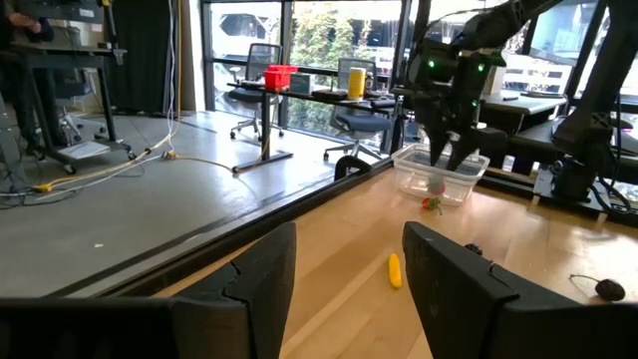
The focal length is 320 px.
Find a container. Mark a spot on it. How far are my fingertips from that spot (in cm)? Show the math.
Where the fingertips would meet: at (351, 239), depth ~ 11.0 cm
Container: at (420, 176), depth ~ 61.4 cm
Ahead = object depth - fingertip depth = 61.4 - 11.0 = 50.4 cm
Right of the fingertips ~ 17.7 cm
Down from the fingertips ~ -3.3 cm
Straight-line distance = sqrt(ahead**2 + right**2 + down**2) = sqrt(50.4**2 + 17.7**2 + (-3.3)**2) = 53.5 cm
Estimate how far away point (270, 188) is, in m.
2.68
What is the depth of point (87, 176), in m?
2.62
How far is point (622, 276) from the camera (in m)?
0.44
